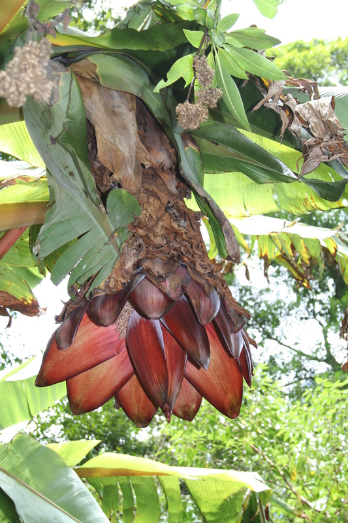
Query: Estimate the camera's range to the flower bud cluster at [202, 97]. (Unit: metres) Roughly is fine. Answer in a sentence.
Result: The flower bud cluster at [202, 97] has a depth from the camera of 1.2 metres.
Query: Tell me the distance from the viewpoint to the green banana leaf at [76, 193]. (Unit: metres) Roughly is fine. Answer in a sentence.
Result: The scene depth at the green banana leaf at [76, 193] is 1.3 metres.
Query: camera distance: the spot at pixel [297, 86] less than the spot at pixel [98, 278]? Answer yes or no.
Result: No.
Query: What distance separates the spot at pixel [99, 172] from the camera, in metres? Roughly is fine. Answer in a sentence.
Result: From the lens, the spot at pixel [99, 172] is about 1.5 metres away.
Query: What's the depth to the spot at pixel [138, 184], in metres? Roughly is fine. Answer in a sentence.
Result: In this image, the depth of the spot at pixel [138, 184] is roughly 1.4 metres.
Query: How far is the green banana leaf at [76, 193] away from the flower bud cluster at [202, 97], in metres? Roughly is fine. Answer in a sentence.
Result: Going straight from the green banana leaf at [76, 193] to the flower bud cluster at [202, 97] covers 0.3 metres.
